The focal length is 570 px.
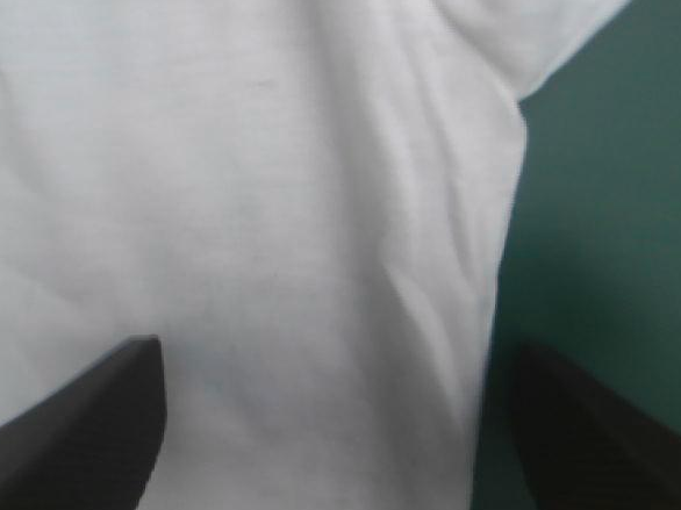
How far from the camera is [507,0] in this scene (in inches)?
4.27

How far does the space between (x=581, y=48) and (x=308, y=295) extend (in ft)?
0.24

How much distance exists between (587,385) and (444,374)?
3.1 cm

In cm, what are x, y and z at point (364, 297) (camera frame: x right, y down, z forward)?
(0.5, 0.9, 12.1)

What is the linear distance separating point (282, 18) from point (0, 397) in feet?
0.36

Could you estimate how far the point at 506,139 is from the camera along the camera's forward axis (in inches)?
4.47

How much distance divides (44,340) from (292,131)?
7.7cm

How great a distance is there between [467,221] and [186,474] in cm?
8.7

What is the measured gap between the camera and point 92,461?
91 millimetres

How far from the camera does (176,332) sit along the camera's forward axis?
13.0cm

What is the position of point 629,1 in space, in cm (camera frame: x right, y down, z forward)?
(5.4, -4.8, 10.8)

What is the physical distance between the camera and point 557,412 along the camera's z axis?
0.337 ft

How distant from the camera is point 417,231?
0.386 feet

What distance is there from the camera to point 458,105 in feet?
0.37

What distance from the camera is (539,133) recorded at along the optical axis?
0.12 m

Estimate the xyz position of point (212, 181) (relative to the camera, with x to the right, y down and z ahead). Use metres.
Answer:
(-0.027, -0.016, 0.121)

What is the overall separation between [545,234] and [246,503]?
9.0cm

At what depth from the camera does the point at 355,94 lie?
0.11m
